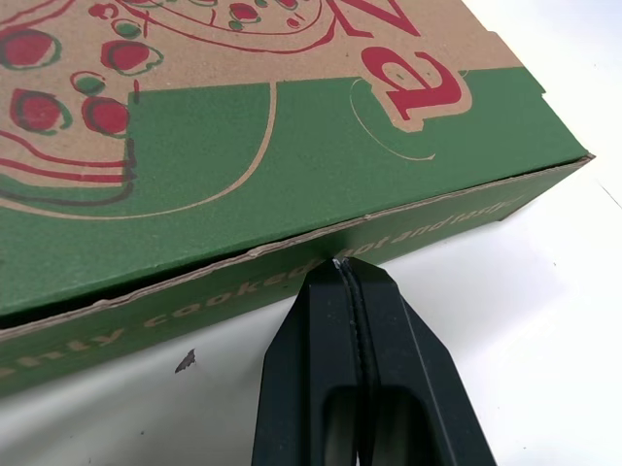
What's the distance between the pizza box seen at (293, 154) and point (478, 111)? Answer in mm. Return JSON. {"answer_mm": 70}
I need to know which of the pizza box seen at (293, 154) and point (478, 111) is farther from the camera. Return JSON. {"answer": "point (478, 111)"}
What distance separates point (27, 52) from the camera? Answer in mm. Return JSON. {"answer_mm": 83}
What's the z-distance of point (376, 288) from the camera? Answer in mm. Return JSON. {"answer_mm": 81}
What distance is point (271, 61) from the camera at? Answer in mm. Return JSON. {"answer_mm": 106}
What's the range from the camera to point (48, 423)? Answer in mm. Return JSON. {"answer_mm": 88}
